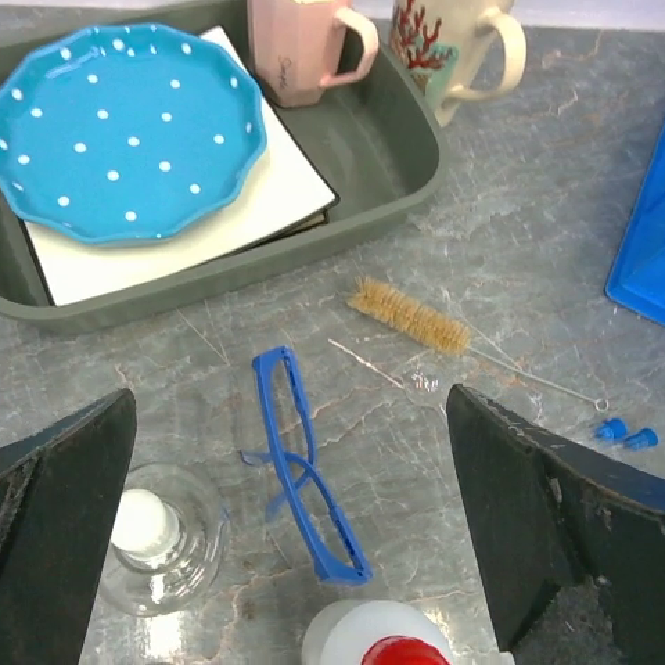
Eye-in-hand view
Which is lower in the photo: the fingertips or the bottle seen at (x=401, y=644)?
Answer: the bottle seen at (x=401, y=644)
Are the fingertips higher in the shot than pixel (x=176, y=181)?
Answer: no
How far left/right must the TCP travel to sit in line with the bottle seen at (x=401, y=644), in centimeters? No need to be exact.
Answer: 4 cm to the right
